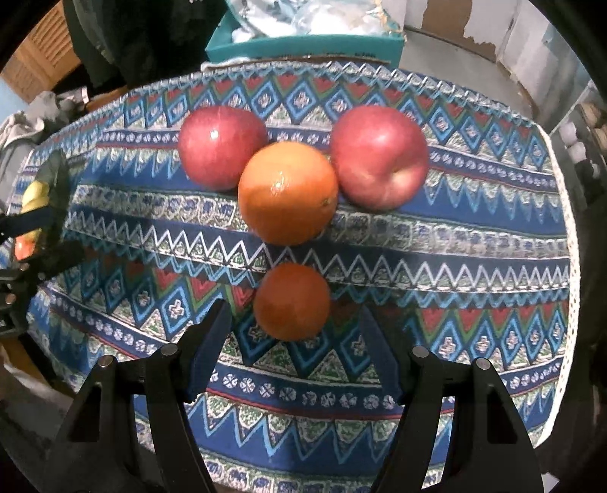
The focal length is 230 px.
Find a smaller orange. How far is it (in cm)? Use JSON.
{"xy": [292, 302], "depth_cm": 12.3}
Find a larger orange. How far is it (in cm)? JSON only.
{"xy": [288, 192], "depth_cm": 12.3}
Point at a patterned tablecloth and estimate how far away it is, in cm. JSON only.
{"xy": [474, 235], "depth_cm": 15.5}
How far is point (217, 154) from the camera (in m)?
0.132
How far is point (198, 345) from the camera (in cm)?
7.8
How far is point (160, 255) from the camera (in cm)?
17.8
